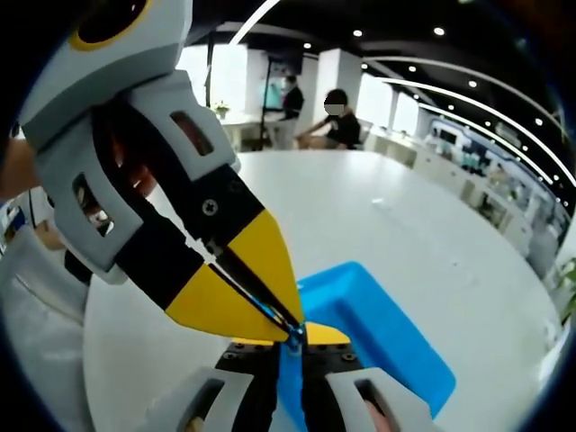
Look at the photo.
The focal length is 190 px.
closest to lens, point (362, 322) or point (315, 174): point (362, 322)
point (276, 333) rearward offset from point (358, 387) (inches): 0.9
point (307, 351) camera depth (inches): 2.9
point (263, 277) depth value (inches): 2.8
point (225, 86) z distance from camera (inches): 103.7
